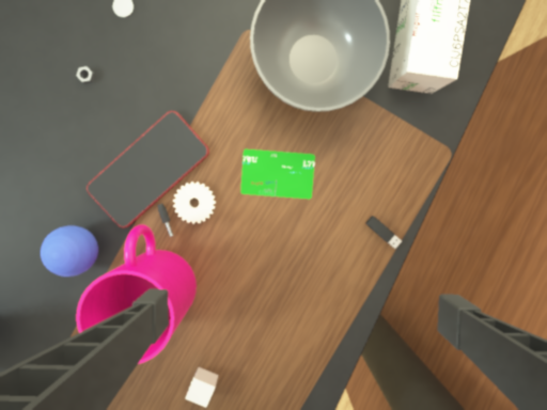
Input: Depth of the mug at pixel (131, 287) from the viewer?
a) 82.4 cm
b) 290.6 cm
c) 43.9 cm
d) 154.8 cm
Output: c) 43.9 cm
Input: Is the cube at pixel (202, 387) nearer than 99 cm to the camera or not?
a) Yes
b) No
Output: a) Yes
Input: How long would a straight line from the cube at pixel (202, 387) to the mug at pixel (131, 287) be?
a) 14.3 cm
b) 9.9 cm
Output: a) 14.3 cm
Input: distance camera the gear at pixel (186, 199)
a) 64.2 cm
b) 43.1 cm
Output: b) 43.1 cm
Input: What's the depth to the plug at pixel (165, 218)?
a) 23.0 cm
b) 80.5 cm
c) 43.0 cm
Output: c) 43.0 cm
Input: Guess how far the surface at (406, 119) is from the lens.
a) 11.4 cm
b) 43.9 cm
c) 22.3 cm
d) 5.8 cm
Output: b) 43.9 cm
